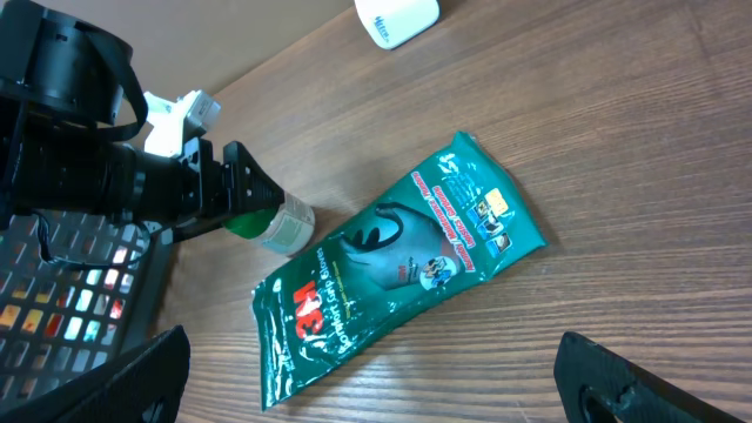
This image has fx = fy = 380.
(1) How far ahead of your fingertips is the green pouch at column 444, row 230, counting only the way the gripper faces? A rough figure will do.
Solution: About 0.21 metres along the axis.
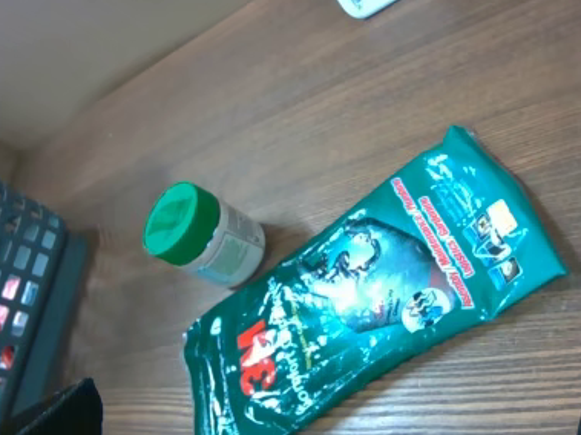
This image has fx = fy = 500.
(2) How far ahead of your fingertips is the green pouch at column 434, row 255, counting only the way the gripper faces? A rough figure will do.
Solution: About 0.21 metres along the axis.
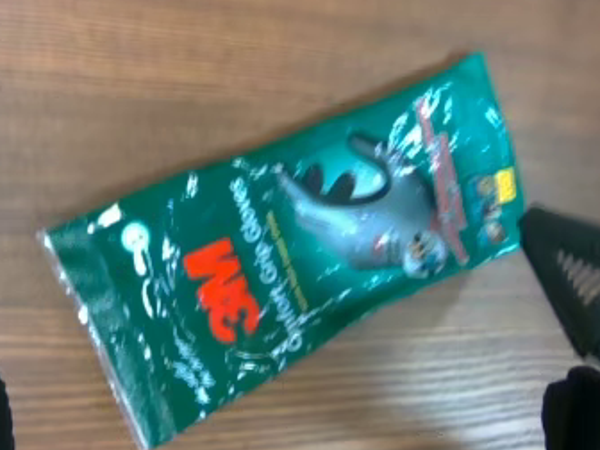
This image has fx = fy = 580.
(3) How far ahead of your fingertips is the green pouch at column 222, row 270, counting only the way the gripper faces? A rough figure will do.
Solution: About 0.21 metres along the axis.
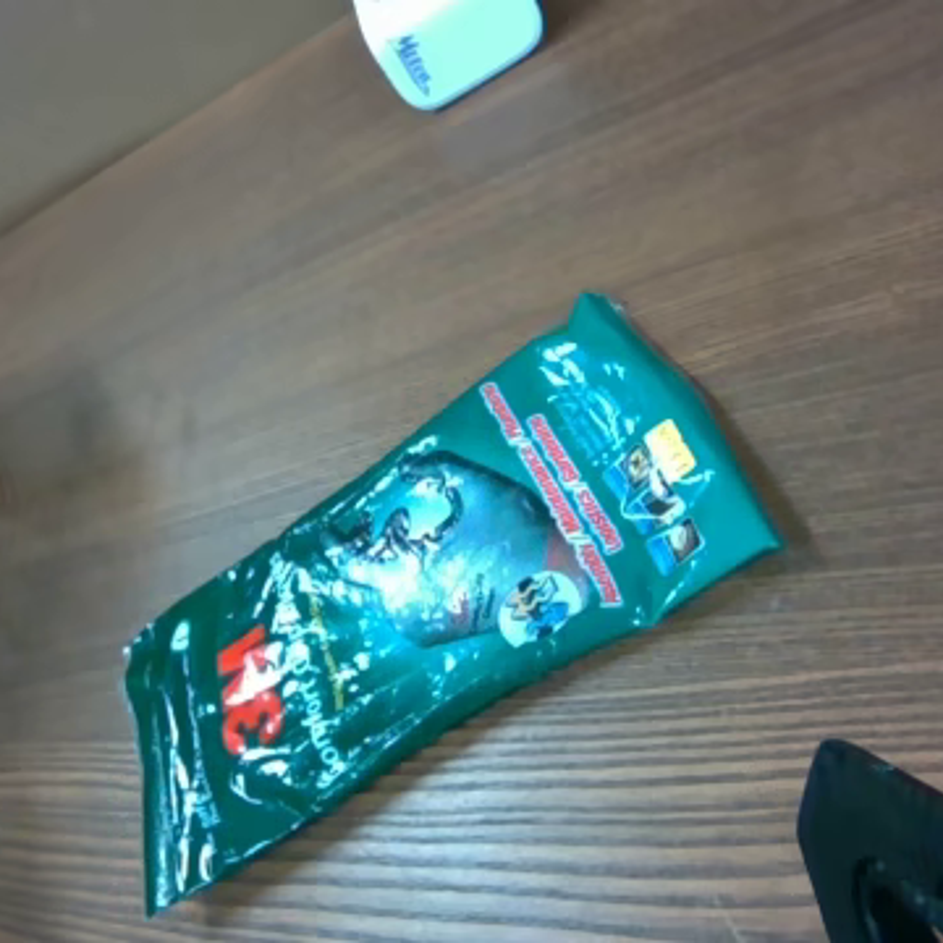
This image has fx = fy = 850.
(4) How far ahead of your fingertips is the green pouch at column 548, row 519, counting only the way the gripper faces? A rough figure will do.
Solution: About 0.21 metres along the axis.
